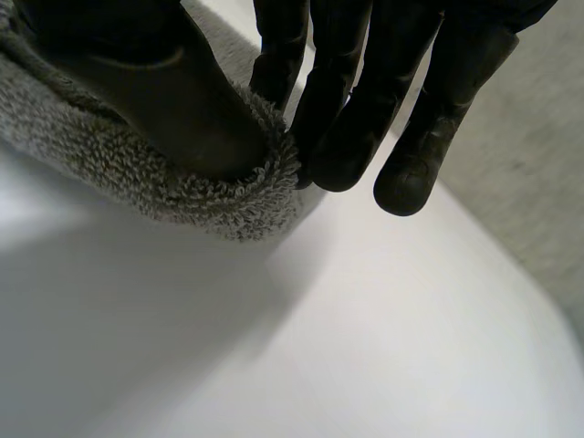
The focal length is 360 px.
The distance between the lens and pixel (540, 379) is 35.1 cm.
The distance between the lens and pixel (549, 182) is 55.6 cm.
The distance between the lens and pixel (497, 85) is 54.8 cm.
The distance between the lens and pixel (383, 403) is 20.6 cm.
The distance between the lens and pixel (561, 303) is 59.9 cm.
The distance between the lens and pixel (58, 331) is 13.4 cm.
